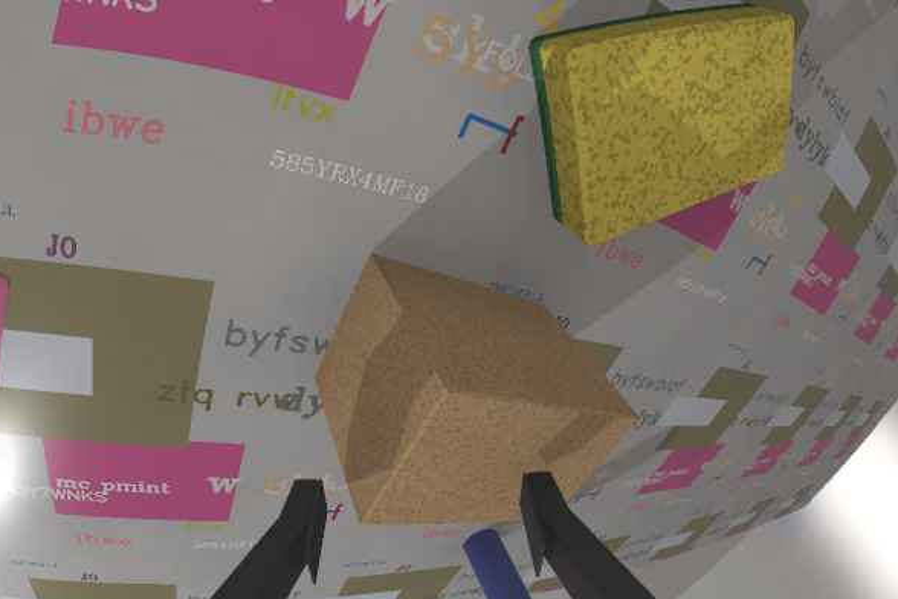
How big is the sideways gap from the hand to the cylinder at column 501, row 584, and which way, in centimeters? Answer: Right: 5.1 cm
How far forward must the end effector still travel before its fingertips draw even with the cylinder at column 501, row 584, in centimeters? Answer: Around 8.1 cm
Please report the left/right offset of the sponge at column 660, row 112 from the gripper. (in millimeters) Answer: Right: 79 mm
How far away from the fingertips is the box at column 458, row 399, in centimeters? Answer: Around 4.6 cm
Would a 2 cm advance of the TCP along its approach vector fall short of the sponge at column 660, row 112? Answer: Yes
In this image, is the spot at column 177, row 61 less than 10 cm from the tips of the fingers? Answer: No
